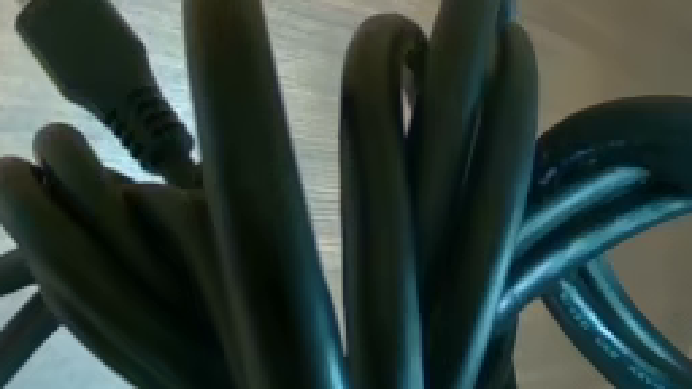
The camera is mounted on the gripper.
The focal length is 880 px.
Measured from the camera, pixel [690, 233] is 0.783 meters away.
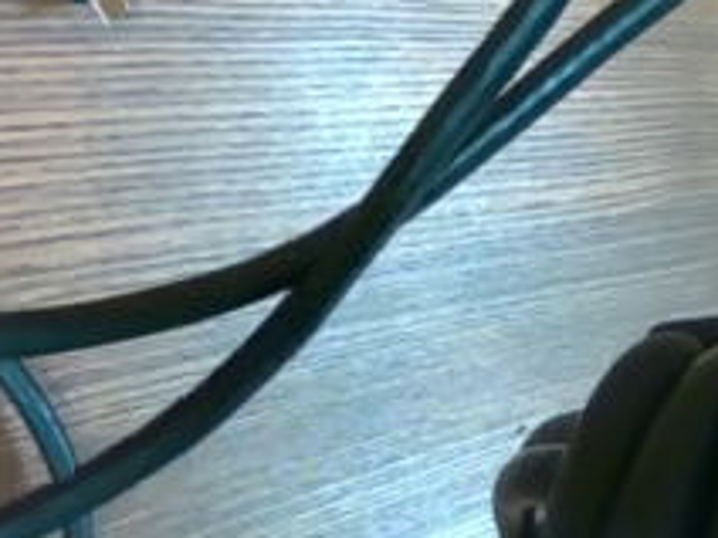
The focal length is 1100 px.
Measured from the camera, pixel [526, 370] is 0.321 meters away.
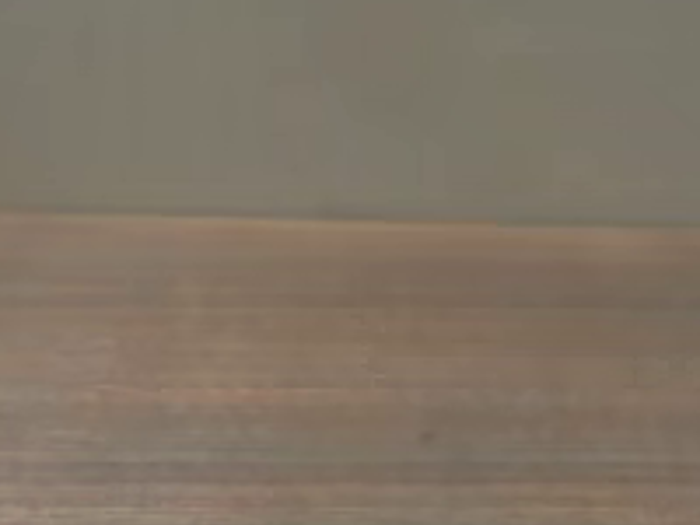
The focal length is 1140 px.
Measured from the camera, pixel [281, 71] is 0.603 meters away.
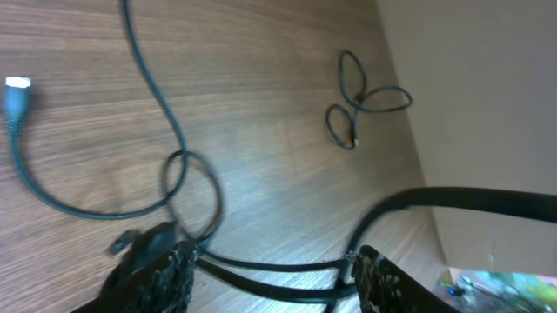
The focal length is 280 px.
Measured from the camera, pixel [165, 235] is 0.285 meters away.
